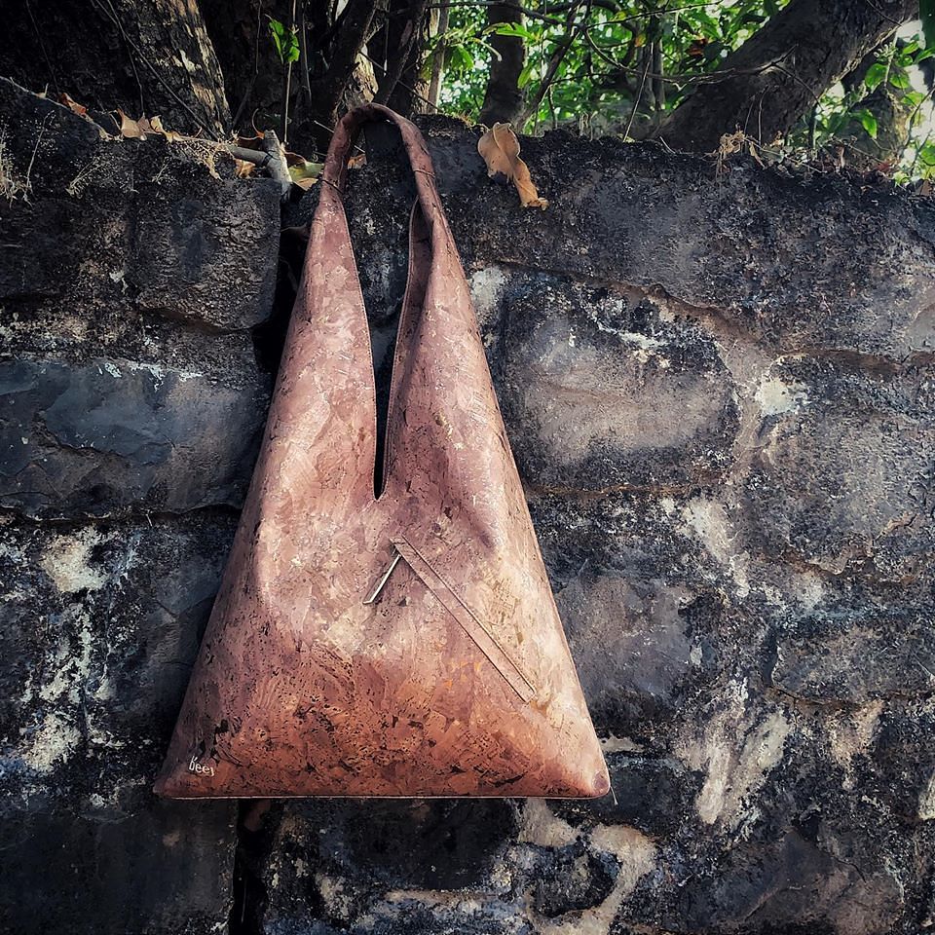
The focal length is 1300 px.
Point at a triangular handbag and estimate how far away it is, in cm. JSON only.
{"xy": [385, 567], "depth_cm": 110.5}
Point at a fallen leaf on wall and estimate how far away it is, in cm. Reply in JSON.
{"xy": [508, 163], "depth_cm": 126.3}
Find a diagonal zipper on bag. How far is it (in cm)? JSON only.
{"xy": [458, 615], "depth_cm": 109.0}
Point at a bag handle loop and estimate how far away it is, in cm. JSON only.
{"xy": [412, 151], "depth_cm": 123.5}
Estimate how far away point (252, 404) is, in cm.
124.7
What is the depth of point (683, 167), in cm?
130.7
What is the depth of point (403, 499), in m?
1.13
